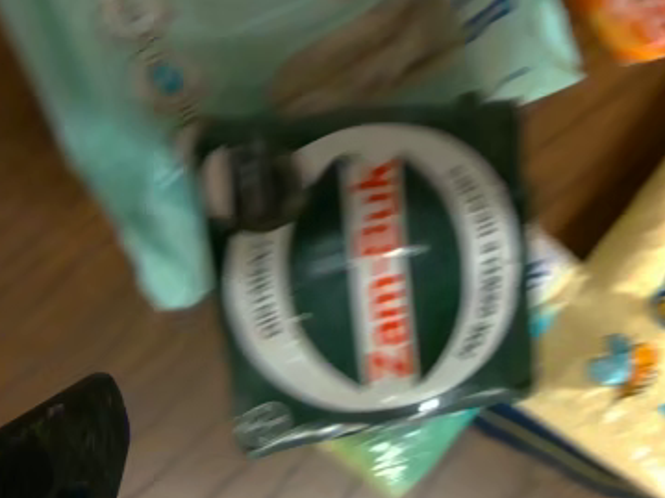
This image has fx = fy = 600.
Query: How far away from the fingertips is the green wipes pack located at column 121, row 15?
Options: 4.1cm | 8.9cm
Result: 8.9cm
